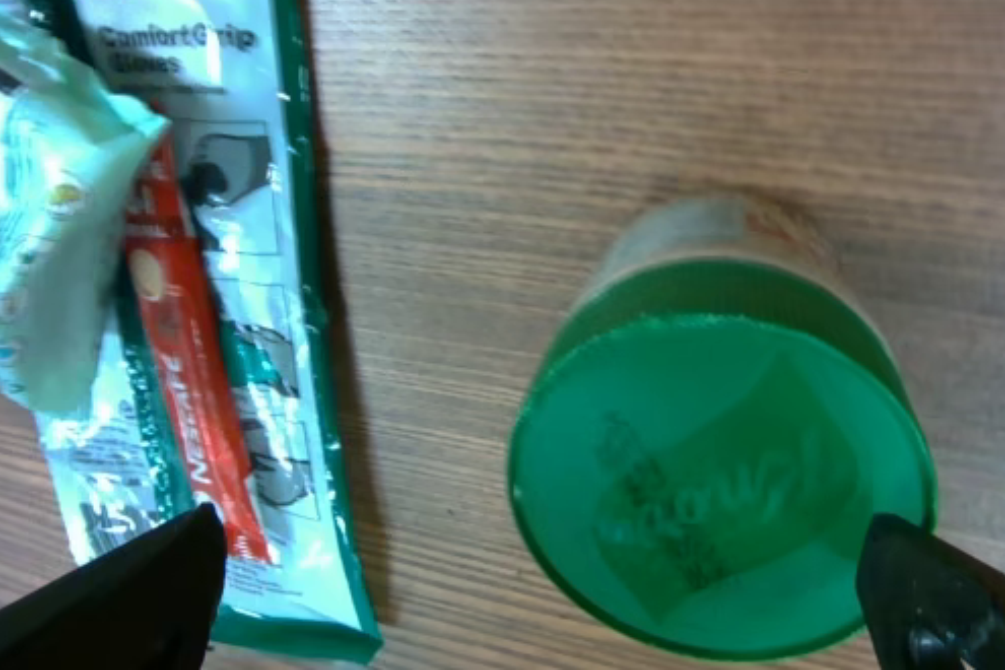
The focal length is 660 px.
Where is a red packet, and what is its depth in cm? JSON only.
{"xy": [167, 266], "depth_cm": 19.7}
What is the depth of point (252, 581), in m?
0.248
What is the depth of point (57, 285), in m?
0.184
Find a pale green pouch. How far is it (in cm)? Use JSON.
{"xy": [31, 143], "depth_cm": 15.8}
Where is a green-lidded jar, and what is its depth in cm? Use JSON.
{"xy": [717, 447], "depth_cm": 9.6}
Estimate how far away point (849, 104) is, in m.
0.151
